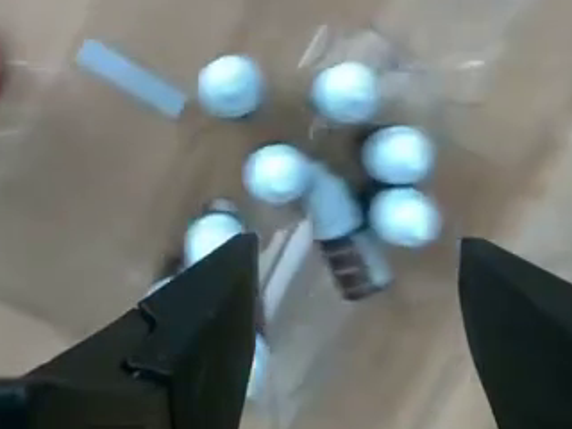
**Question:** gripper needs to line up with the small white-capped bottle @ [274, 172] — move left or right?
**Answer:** left

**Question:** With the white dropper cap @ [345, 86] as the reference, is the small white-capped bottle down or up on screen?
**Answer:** down

